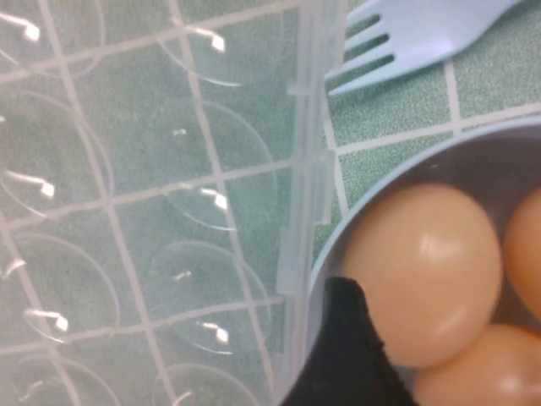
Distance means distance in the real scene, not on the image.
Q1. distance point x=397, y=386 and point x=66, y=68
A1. 16 cm.

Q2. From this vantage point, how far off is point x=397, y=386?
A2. 7 cm.

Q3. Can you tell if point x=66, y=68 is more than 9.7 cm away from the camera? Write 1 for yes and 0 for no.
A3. 1

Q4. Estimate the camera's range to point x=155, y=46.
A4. 17 cm.

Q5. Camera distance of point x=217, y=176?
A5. 18 cm.

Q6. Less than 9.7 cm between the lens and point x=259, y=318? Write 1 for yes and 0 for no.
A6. 0

